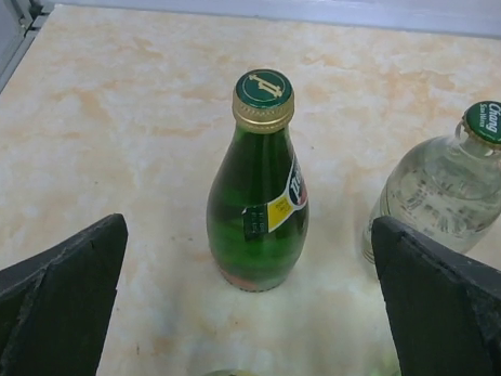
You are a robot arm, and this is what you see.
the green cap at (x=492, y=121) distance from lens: 20 cm
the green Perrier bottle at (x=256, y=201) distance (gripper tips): 8 cm
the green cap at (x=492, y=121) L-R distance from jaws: right: 12 cm
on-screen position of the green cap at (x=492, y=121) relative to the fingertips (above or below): above
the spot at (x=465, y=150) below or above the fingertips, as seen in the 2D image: above
